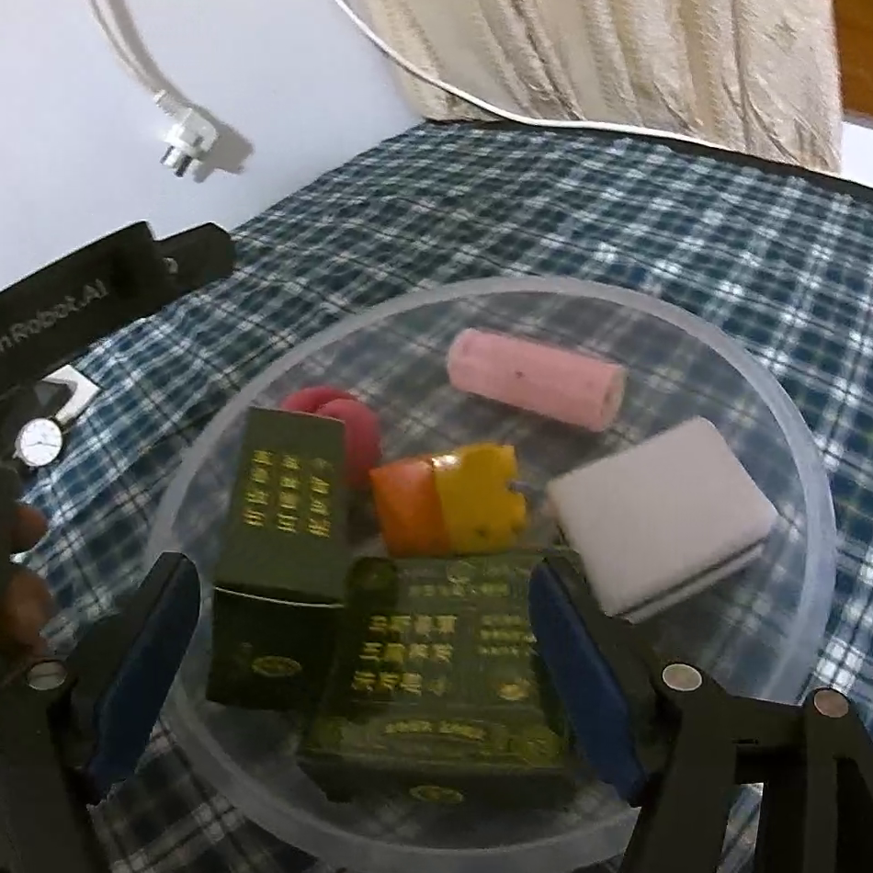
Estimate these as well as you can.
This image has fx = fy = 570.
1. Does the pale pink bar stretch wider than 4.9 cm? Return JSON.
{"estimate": false}
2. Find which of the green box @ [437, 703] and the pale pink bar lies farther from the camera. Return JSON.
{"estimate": "pale pink bar"}
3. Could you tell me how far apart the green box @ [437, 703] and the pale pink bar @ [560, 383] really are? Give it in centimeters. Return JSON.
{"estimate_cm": 12.6}
